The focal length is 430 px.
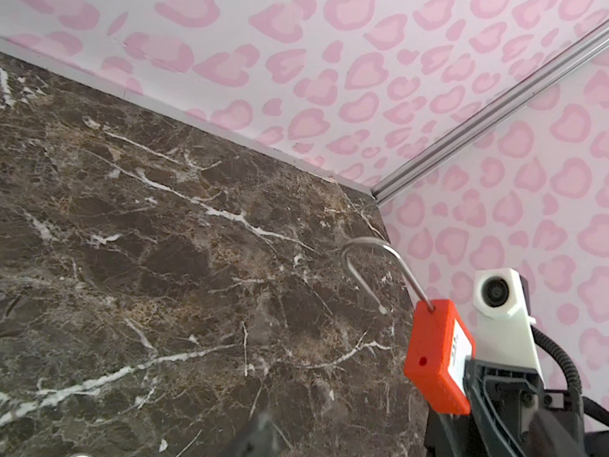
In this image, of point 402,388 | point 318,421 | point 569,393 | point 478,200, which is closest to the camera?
point 569,393

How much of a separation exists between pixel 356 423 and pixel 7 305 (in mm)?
382

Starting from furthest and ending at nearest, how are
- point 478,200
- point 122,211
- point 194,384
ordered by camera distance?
point 478,200 > point 122,211 > point 194,384

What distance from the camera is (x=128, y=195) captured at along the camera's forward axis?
0.490 metres

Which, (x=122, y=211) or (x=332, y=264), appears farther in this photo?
(x=332, y=264)

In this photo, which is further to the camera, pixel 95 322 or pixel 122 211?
pixel 122 211

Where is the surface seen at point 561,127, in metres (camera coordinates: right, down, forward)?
(0.485, -0.177, 0.732)

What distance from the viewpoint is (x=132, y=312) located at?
0.436 meters

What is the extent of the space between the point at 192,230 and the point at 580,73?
718 mm

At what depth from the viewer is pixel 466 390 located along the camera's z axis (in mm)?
222

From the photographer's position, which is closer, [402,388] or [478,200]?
[402,388]

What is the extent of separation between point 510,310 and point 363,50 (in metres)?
0.439

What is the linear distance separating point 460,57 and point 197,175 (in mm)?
445

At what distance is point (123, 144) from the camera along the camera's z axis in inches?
20.26

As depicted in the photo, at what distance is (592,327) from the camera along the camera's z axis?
670 millimetres

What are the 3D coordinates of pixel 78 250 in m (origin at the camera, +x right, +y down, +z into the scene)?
(-0.187, 0.014, 0.429)

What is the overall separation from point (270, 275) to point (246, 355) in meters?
0.109

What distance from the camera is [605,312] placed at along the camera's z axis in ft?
2.160

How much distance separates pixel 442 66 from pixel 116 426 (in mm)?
612

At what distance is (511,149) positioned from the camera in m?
0.795

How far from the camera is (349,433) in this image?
552 mm

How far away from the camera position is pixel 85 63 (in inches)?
20.83

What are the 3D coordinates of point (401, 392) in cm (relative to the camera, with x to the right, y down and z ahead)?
(15.1, 23.2, 66.8)
